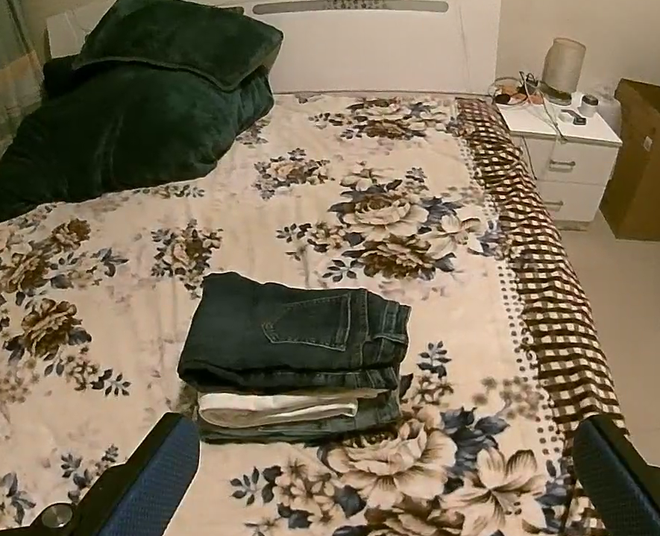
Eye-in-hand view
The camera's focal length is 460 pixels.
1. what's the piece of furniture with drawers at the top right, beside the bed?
a white nightstand
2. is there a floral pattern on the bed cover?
yes, the bed cover has a floral pattern.
3. Tell me how far into the scene the white nightstand @ (568,152) sits, measured from the camera.
136.8 cm.
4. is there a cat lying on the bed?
no, there's no cat
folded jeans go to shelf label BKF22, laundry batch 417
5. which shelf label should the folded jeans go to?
the folded jeans should go to shelf label BKF22.
